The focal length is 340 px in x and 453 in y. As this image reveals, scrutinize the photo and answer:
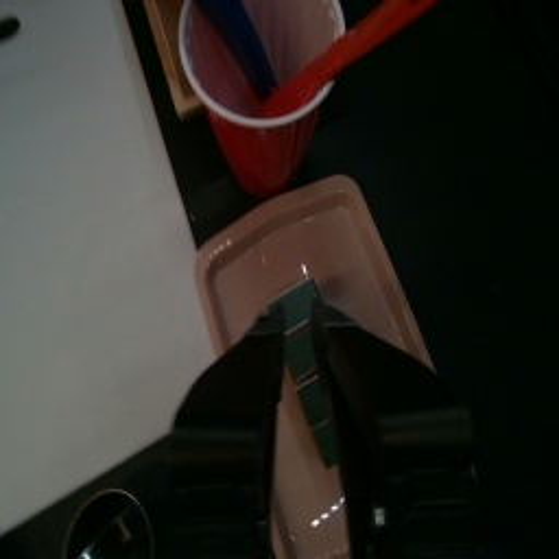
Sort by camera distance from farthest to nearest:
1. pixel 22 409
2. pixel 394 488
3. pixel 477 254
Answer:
pixel 477 254
pixel 22 409
pixel 394 488

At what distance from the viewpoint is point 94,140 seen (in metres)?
0.312

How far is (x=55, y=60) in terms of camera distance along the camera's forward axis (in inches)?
13.02

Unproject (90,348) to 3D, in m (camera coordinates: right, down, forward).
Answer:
(-0.153, 0.041, 0.271)

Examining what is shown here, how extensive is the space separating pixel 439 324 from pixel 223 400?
0.810ft

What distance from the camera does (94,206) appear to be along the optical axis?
298mm

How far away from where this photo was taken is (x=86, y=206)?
0.977ft

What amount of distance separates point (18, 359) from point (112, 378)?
7.7 centimetres

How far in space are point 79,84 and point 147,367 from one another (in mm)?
220

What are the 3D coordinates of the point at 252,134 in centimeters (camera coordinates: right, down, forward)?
(-1.8, -6.6, 20.5)

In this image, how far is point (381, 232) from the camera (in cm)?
29.7

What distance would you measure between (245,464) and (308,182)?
0.256 meters

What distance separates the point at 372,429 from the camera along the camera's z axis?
78mm

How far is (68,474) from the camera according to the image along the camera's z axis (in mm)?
250

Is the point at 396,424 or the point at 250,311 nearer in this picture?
the point at 396,424

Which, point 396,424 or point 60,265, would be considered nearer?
point 396,424

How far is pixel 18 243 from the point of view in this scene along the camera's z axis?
0.289 meters

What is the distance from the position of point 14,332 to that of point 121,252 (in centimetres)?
9.5

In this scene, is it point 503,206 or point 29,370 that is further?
point 503,206

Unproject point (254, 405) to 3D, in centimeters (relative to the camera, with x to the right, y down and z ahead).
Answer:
(-0.6, 2.1, 7.8)

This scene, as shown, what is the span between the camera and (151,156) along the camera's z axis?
31.0 centimetres

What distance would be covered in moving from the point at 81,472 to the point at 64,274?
0.121 meters

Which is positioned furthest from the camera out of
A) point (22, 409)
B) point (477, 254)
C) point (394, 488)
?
point (477, 254)
